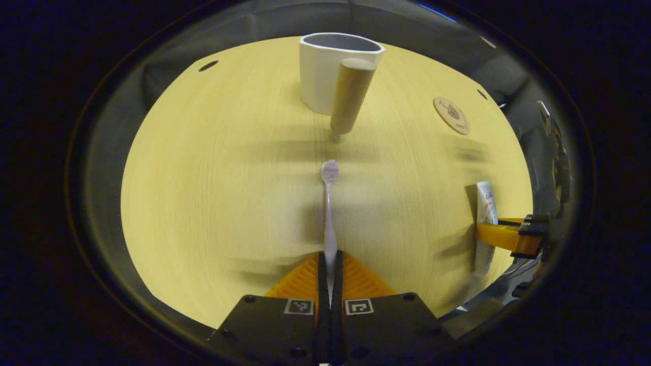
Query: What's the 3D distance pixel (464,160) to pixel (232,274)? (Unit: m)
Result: 0.338 m.
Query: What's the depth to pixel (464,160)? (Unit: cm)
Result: 17.0 cm.
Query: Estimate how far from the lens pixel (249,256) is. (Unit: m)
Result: 0.134 m.
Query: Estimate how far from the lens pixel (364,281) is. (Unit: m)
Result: 0.091 m.
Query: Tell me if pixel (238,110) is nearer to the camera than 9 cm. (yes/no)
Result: No.
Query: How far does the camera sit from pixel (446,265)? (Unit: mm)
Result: 140 mm.
